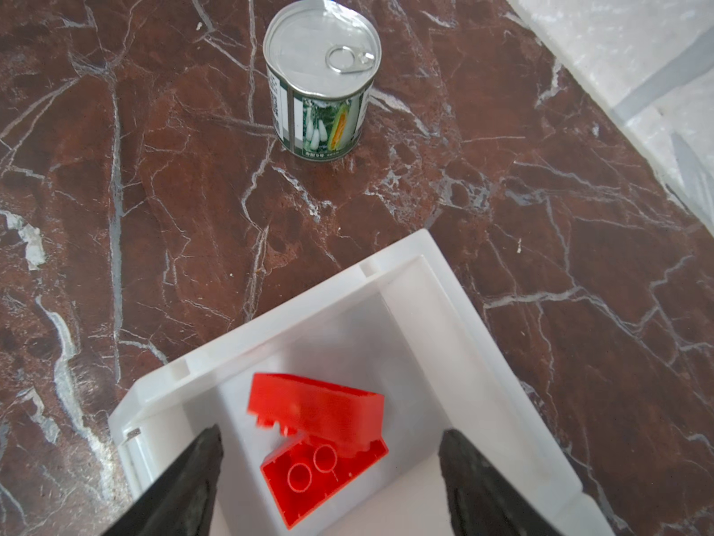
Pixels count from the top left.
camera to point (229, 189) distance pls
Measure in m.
Its depth is about 0.221 m.

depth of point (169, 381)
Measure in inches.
4.4 in.

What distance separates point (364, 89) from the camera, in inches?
Around 7.7 in.

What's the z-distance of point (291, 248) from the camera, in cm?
21.8 cm, roughly.

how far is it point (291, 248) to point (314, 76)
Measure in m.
They're about 0.105 m apart.

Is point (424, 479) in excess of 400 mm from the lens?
No

